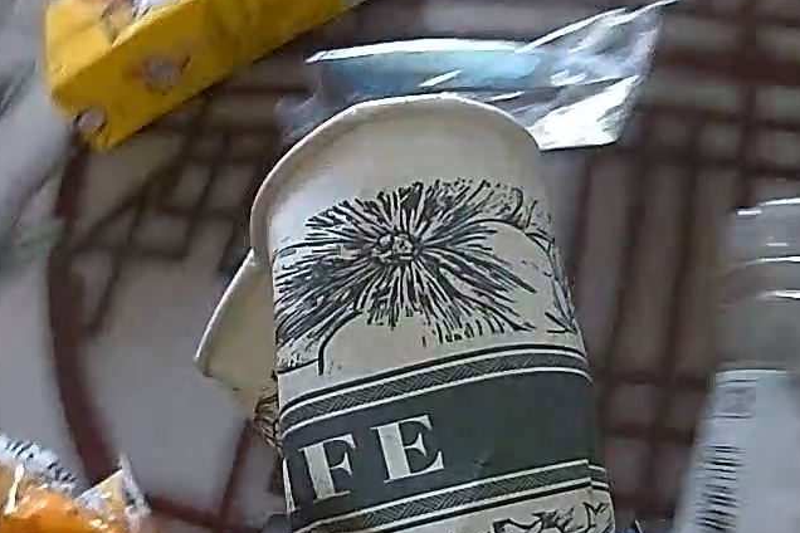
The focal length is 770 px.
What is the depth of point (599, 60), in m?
0.188
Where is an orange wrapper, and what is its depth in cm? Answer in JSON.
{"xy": [61, 509], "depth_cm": 15.5}
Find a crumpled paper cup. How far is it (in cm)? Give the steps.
Location: (432, 433)
Edge pixels: (283, 456), (591, 383)
Apparent size = √((591 − 283)² + (456 − 383)²) = 317 px
Real size ≈ 4.6 cm
Depth = focal length × real size ÷ apparent size = 770 × 4.6 ÷ 317 = 11.2 cm
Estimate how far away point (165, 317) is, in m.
0.227
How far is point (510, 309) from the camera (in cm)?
11.2
